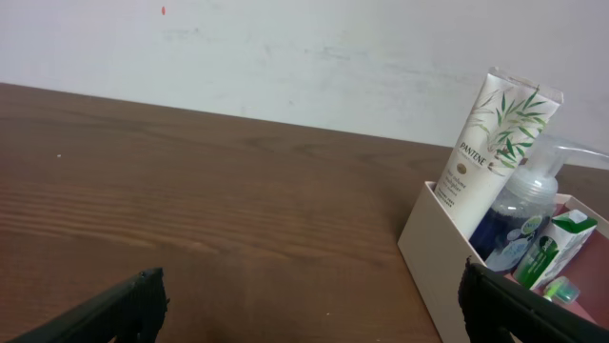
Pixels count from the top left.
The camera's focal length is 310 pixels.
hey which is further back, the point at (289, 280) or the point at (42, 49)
the point at (42, 49)

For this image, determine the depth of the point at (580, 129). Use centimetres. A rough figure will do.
65 cm

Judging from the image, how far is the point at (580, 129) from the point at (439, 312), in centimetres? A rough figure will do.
63 cm

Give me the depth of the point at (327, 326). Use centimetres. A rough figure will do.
27 cm

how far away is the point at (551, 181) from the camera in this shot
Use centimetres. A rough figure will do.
29 cm

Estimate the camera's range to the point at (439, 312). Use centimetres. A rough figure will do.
27 cm

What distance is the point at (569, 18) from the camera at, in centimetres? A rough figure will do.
53 cm

